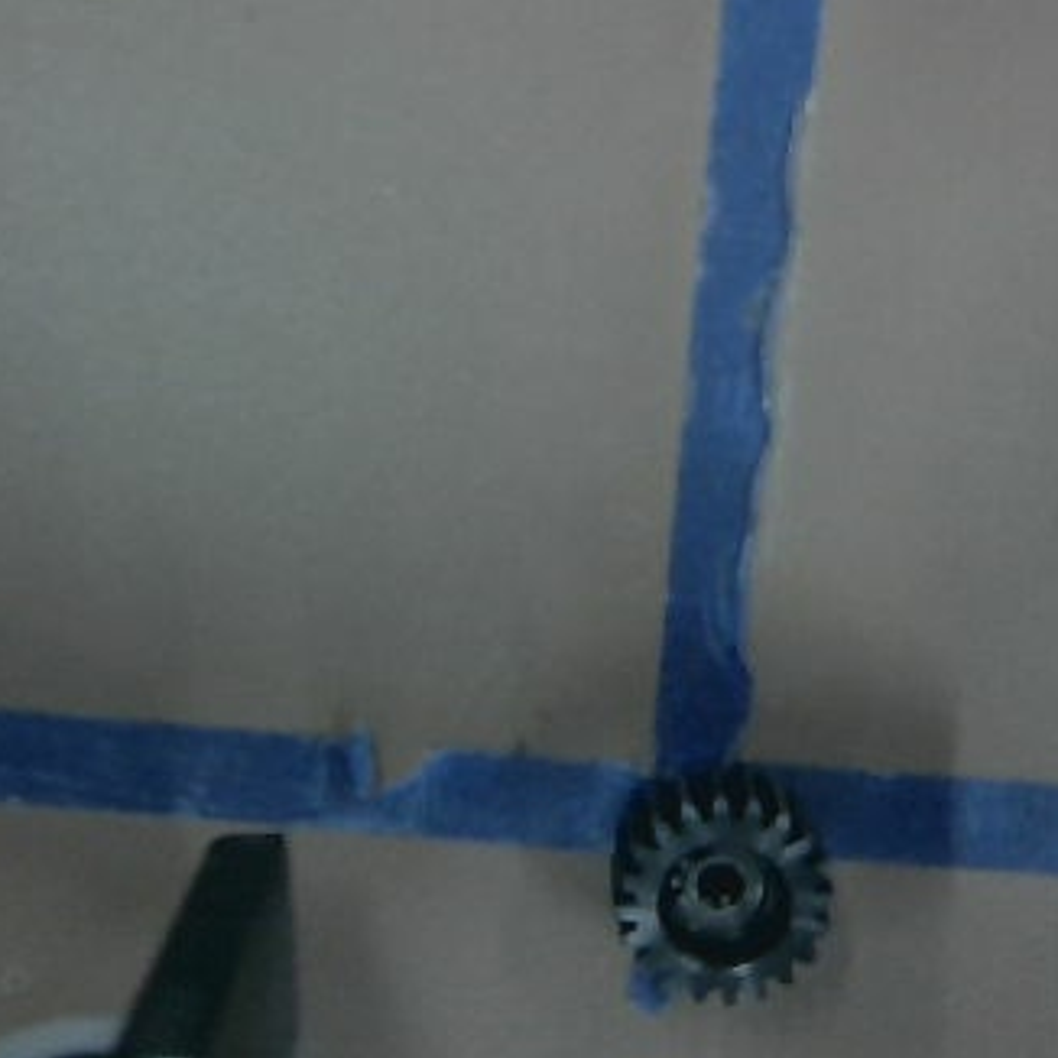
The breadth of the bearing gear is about 0.021 m.
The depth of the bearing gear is 0.153 m.
